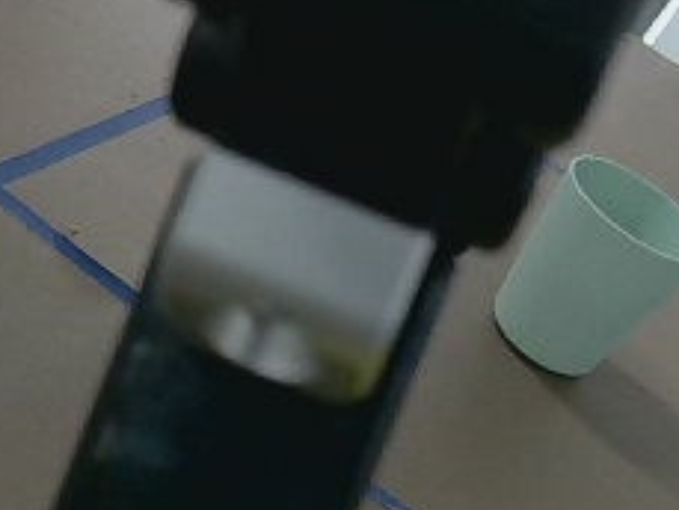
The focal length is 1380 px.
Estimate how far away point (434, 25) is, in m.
0.079
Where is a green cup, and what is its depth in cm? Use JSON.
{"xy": [615, 244], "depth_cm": 60.1}
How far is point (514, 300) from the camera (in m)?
0.645
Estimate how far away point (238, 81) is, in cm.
8.8
